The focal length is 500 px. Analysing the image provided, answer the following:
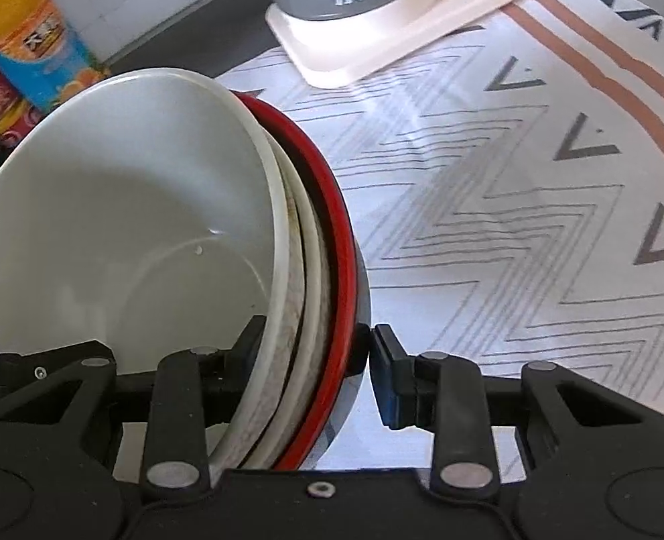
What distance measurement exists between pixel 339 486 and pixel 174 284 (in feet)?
0.445

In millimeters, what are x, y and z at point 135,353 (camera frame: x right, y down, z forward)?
(-73, 32, 175)

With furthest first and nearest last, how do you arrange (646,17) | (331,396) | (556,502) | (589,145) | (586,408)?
(646,17)
(589,145)
(331,396)
(586,408)
(556,502)

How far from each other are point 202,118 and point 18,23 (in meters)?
0.336

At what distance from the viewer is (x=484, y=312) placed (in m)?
0.269

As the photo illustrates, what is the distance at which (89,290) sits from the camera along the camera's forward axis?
17.8cm

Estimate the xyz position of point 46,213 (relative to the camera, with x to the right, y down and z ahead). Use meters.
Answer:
(-0.106, -0.018, 0.163)

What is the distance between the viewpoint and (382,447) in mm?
256

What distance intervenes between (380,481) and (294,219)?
0.064 metres

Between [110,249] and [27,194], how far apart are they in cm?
3.9

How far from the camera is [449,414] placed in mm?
76

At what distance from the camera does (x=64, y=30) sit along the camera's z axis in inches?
14.37

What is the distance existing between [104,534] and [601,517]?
0.057m

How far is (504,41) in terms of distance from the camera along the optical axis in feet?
1.155

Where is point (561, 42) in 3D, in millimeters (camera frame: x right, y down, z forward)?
(182, -172, 331)

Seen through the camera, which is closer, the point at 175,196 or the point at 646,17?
the point at 175,196

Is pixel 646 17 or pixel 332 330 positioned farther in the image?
pixel 646 17

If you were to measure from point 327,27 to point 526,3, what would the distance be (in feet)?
0.580

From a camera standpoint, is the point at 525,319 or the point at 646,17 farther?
the point at 646,17

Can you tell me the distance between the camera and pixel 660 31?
0.297 metres

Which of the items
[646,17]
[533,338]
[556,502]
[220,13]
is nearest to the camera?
[556,502]

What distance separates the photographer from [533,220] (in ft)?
0.916

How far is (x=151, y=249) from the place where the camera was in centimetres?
18.3
